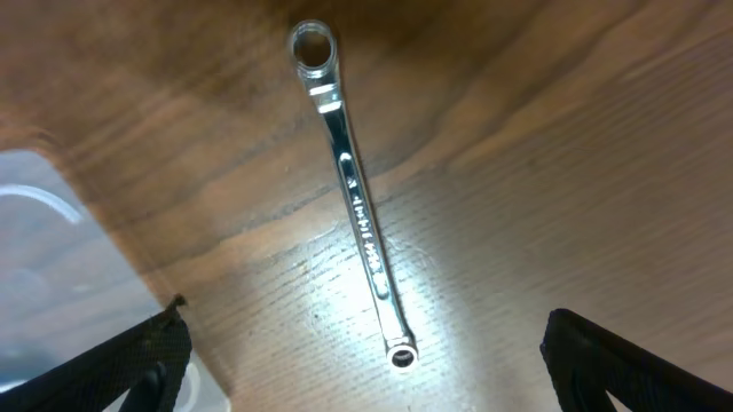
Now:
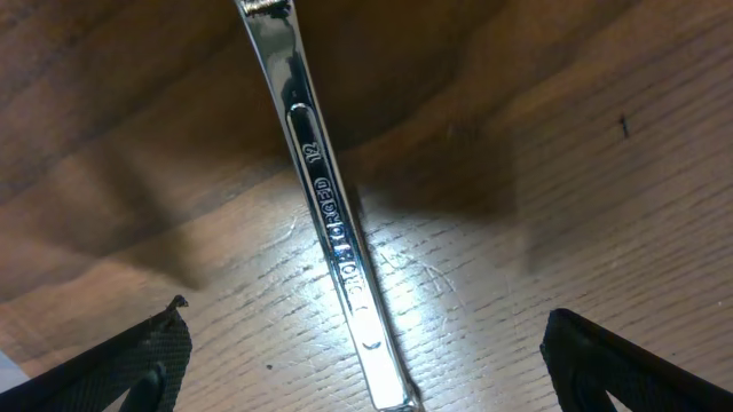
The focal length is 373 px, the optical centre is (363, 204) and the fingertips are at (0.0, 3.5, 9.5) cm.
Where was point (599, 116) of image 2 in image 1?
[517, 160]
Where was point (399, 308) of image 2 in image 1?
[400, 276]
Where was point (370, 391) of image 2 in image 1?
[381, 333]
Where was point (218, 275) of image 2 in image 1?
[288, 254]
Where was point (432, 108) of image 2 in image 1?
[421, 153]
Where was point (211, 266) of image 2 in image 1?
[285, 248]
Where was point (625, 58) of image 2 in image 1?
[529, 129]
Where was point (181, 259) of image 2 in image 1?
[268, 243]
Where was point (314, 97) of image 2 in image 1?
[352, 149]
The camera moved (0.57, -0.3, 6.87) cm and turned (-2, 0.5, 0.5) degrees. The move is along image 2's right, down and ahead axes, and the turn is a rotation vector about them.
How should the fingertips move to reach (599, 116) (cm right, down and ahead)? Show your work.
In image 1: (517, 160)
Lens distortion: small
Without the rotation = (517, 160) rotated by (2, -0.5, -0.5) degrees = (513, 146)
Disparity in x = 513 - 599 = -86 px
Pixels from centre = 513 - 363 = 150 px
Depth = (focal length * move right - pixels from centre * move ahead) / disparity = (373 * 0.57 - 150 * 6.87) / (-86) = (212.61 - 1030.5) / (-86) = -817.89 / (-86) = 9.5 cm
Right of the camera = (x - centre x) * depth / focal length = (599 - 363) * 9.5 / 373 = 6.0 cm
Down from the camera = (y - centre y) * depth / focal length = (116 - 204) * 9.5 / 373 = -2.2 cm
From the fingertips = (right, down, depth) - fingertips = (6.0, -2.2, 9.5) - (0.0, 3.5, 9.5) = (6.0, -5.7, 0.0) cm
Would closing now pinch that exact spot? no
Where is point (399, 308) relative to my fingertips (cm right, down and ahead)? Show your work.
In image 1: (400, 276)
Lens distortion: small
Without the rotation = (400, 276) rotated by (2, -0.5, -0.5) degrees = (397, 262)
Disparity in y = 262 - 308 = -46 px
Pixels from centre = 262 - 204 = 58 px
Depth = (focal length * move down - pixels from centre * move ahead) / disparity = (373 * (-0.3) - 58 * 6.87) / (-46) = (-111.9 - 398.46) / (-46) = -510.36 / (-46) = 11.1 cm
Right of the camera = (x - centre x) * depth / focal length = (399 - 363) * 11.1 / 373 = 1.1 cm
Down from the camera = (y - centre y) * depth / focal length = (308 - 204) * 11.1 / 373 = 3.1 cm
From the fingertips = (right, down, depth) - fingertips = (1.1, 3.1, 11.1) - (0.0, 3.5, 9.5) = (1.1, -0.4, 1.6) cm
Would closing now pinch that exact spot? no
